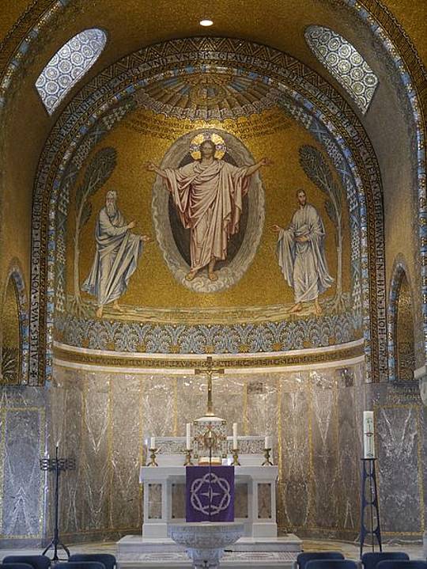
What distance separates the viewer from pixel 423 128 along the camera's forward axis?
15766 mm

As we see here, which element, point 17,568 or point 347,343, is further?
point 347,343

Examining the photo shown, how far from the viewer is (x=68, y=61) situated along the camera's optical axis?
18.6 m

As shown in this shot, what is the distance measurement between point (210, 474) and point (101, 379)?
16.8 feet

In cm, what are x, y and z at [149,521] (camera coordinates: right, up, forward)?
(-124, -453, 1803)

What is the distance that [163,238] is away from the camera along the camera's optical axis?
21172 mm

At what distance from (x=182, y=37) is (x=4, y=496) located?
32.0 feet

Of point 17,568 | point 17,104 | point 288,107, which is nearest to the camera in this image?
point 17,568

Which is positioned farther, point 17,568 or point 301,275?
point 301,275

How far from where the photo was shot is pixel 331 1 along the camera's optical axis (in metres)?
16.6

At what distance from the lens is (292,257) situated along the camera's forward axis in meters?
20.9

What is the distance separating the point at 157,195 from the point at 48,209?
2933 millimetres

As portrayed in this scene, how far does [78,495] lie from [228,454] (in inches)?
125

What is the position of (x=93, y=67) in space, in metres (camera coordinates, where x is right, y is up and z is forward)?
(-2.40, 4.35, 18.86)

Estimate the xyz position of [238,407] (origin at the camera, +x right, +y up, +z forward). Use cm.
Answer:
(55, -272, 2070)

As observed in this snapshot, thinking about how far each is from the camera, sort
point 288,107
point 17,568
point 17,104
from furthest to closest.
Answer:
point 288,107, point 17,104, point 17,568

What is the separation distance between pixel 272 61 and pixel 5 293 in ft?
23.9

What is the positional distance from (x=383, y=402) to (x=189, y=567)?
5410mm

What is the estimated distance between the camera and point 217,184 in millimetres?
21250

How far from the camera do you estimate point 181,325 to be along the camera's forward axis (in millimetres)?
21062

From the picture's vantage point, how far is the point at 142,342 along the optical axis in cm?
2075

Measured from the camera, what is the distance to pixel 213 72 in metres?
19.5

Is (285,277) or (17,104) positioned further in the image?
(285,277)
